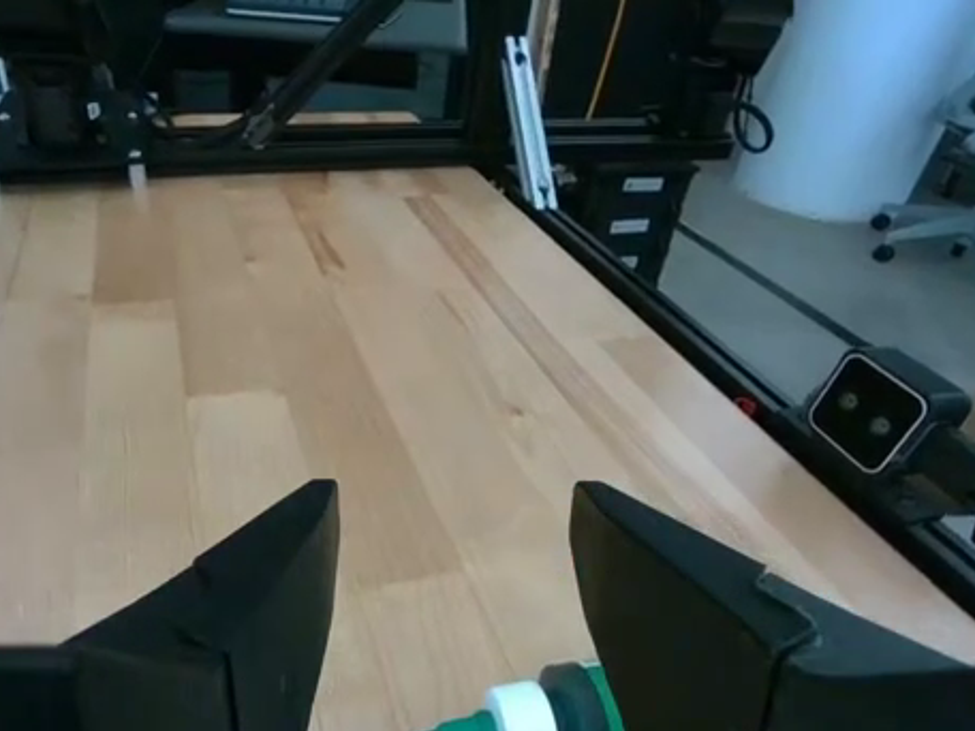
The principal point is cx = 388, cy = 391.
Compute the offset of the green squeeze bottle from the fingertips (where they meet when closed) in the camera frame, x right, y down, z forward, in mm.
(33, 73, 81)
